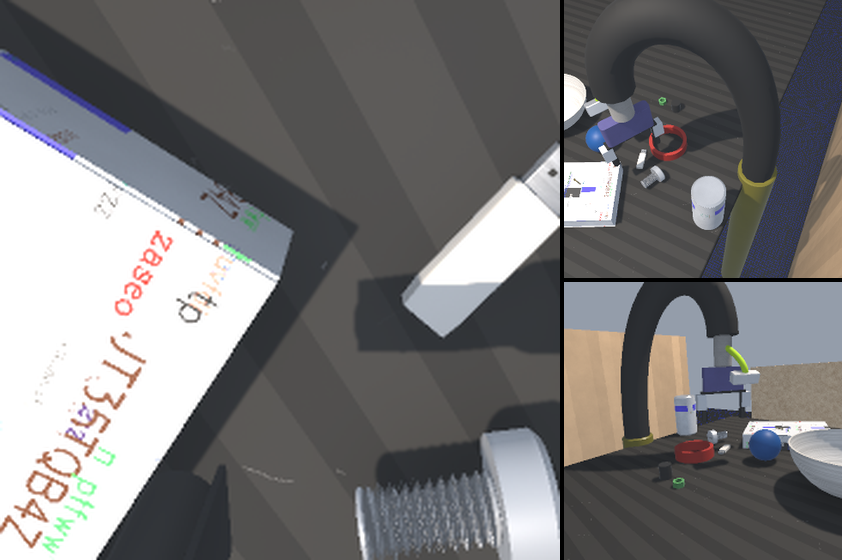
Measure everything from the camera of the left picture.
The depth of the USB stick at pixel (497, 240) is 15.7 cm.
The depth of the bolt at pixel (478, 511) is 16.2 cm.
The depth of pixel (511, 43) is 15.0 cm.
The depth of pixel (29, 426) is 15.2 cm.
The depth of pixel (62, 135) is 13.7 cm.
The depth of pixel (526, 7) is 14.7 cm.
